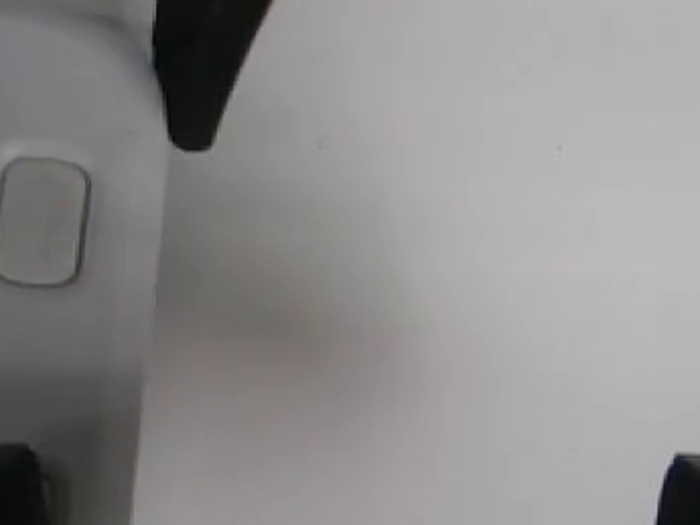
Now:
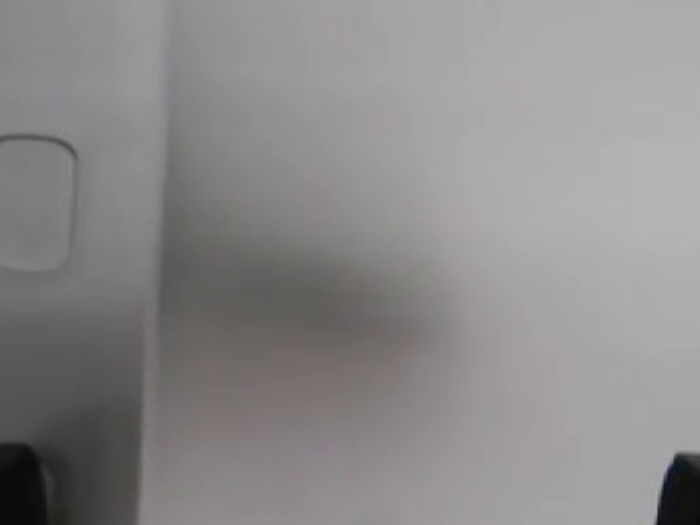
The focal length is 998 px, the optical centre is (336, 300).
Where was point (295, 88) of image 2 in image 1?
out of view
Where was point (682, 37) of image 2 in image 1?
out of view
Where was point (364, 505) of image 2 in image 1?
out of view
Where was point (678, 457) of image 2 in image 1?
on the gripper
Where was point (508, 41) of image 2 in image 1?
out of view
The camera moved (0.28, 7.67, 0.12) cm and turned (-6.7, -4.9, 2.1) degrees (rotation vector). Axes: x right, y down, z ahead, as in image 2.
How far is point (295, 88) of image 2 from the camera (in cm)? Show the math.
Same point in image 1: out of view, so can't triangulate
Depth ≈ 15.6 cm
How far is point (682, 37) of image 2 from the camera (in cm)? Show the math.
Same point in image 1: out of view, so can't triangulate
Depth ≈ 16.7 cm
